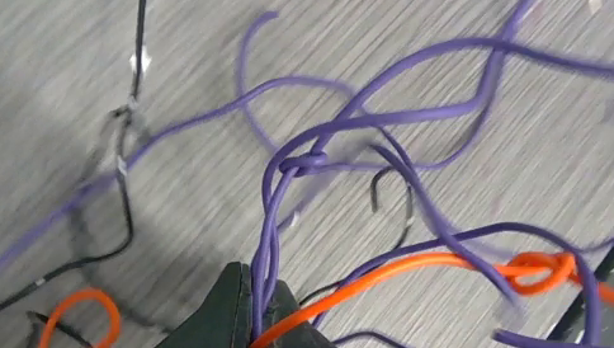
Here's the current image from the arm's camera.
Query: depth from camera for pixel column 12, row 174
A rough figure will do.
Result: 12 centimetres
Query: Tell me which of pixel column 483, row 324 and pixel column 141, row 97 sits nearer to the lens.
Result: Pixel column 141, row 97
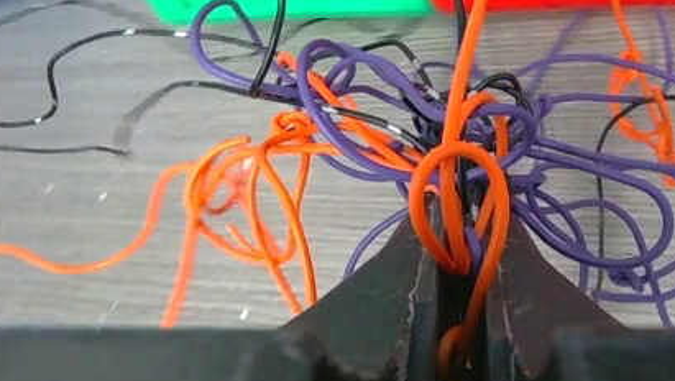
Query: depth from camera for pixel column 662, row 86
A rough figure will do.
Result: 23 centimetres
Query: Tell me which of pixel column 97, row 13 and pixel column 459, row 219 sits nearer to the lens.
Result: Pixel column 459, row 219
